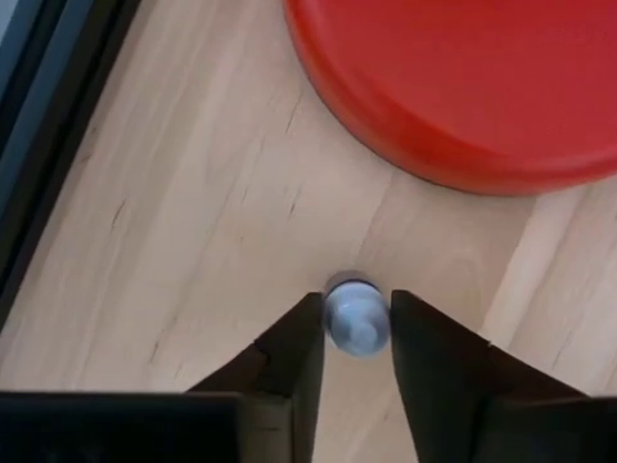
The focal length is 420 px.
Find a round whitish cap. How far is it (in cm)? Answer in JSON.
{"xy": [354, 301], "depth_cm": 10.3}
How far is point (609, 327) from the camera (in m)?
0.134
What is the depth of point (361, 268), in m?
0.131
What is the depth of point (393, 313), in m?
0.099
